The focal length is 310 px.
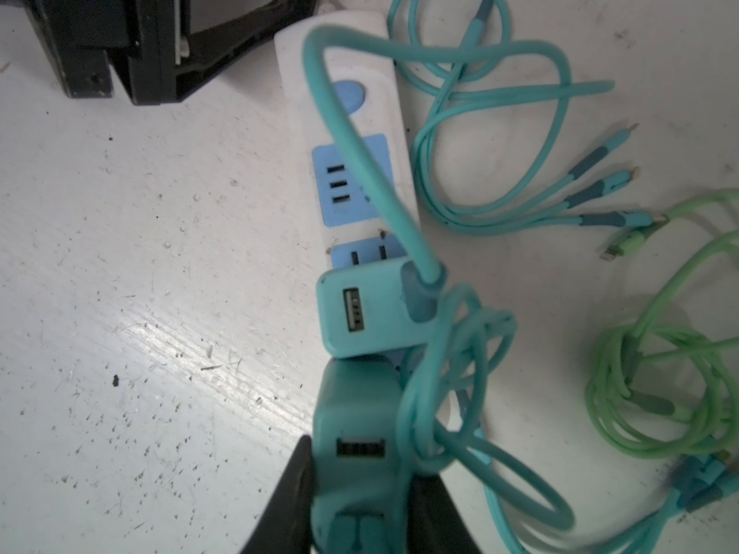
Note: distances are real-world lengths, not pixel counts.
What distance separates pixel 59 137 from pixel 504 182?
0.790 ft

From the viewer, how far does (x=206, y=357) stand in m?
0.17

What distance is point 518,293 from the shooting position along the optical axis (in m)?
0.17

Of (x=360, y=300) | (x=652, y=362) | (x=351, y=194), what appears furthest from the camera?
(x=652, y=362)

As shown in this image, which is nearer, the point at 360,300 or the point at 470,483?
the point at 360,300

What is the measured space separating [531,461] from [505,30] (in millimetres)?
216

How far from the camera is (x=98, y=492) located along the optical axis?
17.1 centimetres

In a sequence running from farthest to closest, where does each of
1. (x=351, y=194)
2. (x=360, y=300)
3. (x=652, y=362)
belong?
(x=652, y=362) > (x=351, y=194) > (x=360, y=300)

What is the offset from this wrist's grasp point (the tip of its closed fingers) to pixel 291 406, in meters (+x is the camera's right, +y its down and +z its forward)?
(-0.039, 0.018, 0.076)

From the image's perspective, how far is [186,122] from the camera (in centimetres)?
16.3

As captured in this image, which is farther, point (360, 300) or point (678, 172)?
point (678, 172)

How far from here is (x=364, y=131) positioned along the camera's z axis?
5.33 inches

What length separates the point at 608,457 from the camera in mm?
175

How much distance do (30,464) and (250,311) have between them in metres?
0.15

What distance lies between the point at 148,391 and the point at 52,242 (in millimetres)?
93

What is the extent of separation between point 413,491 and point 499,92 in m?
0.17

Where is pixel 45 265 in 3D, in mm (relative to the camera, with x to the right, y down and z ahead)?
(-179, -6, 165)

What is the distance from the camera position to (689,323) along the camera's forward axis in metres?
0.17

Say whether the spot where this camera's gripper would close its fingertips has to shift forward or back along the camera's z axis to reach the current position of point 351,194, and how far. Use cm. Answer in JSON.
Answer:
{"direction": "forward", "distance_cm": 3.9}

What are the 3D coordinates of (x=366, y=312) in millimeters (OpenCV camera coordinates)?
(-1, 9, 89)

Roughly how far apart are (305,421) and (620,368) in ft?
0.52

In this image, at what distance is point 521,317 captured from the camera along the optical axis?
0.17m

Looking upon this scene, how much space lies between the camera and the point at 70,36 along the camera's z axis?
0.09m

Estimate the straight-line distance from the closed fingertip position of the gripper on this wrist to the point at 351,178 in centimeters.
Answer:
9.8

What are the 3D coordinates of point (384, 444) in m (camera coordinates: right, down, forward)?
(0.003, 0.035, 0.070)

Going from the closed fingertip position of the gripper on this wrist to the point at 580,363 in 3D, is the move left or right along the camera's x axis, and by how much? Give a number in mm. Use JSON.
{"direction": "right", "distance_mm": 118}

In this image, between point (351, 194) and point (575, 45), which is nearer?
point (351, 194)
